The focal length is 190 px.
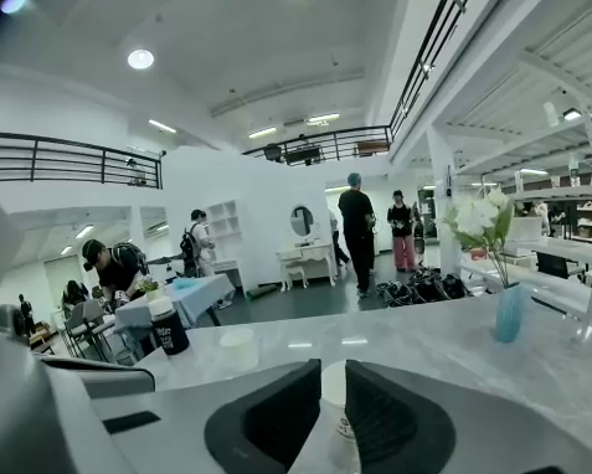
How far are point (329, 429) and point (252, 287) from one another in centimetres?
375.9

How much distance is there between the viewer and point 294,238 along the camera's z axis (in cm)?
371.6

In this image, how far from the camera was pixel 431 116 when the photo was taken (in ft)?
6.93

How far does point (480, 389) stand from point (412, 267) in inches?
146.42

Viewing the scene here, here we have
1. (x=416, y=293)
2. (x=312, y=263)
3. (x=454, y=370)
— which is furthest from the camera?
(x=312, y=263)

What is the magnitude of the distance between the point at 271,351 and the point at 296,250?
9.781 feet

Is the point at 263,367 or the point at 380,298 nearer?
the point at 263,367

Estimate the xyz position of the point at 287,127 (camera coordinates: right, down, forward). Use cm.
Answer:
(-43.0, -414.4, 688.7)

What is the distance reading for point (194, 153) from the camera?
416.5cm

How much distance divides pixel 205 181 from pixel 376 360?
14.978ft

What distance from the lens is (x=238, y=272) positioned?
3568 mm

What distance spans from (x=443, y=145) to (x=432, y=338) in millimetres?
3074

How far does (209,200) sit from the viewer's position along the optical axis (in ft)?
13.20

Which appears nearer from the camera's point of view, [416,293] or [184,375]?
[184,375]

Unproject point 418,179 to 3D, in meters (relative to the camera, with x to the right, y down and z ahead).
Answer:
(3.521, -1.854, 4.816)

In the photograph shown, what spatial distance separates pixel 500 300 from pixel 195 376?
2.226ft

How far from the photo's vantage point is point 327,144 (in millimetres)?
5312

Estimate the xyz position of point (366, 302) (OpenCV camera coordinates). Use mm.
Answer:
(927, 855, 2257)

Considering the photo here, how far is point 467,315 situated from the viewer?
32.8cm

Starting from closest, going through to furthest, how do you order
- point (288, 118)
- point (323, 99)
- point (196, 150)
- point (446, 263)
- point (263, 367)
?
point (263, 367) → point (446, 263) → point (196, 150) → point (323, 99) → point (288, 118)

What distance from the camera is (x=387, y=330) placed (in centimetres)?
37.7

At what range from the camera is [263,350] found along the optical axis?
0.41 meters
